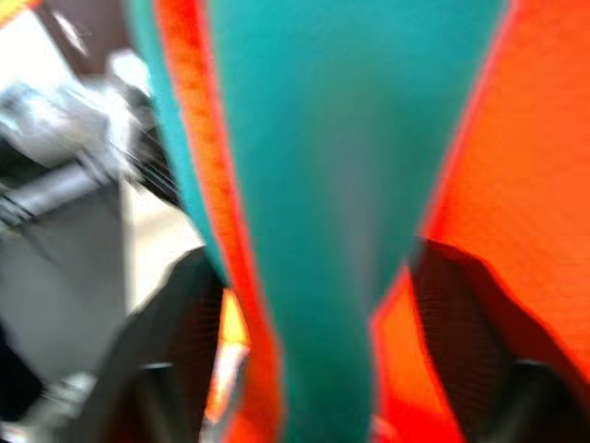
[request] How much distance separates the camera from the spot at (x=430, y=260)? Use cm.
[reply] The spot at (x=430, y=260) lies at roughly 8.2 centimeters from the camera.
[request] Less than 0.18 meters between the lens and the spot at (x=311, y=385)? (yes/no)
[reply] Yes
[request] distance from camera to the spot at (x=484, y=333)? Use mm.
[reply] The spot at (x=484, y=333) has a depth from the camera of 65 millimeters.
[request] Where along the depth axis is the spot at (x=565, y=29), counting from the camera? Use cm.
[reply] The spot at (x=565, y=29) lies at roughly 9.0 centimeters from the camera.
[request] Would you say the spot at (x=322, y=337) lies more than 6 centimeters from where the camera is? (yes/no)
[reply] Yes
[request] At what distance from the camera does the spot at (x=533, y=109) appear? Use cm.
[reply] The camera is separated from the spot at (x=533, y=109) by 9.8 centimeters.
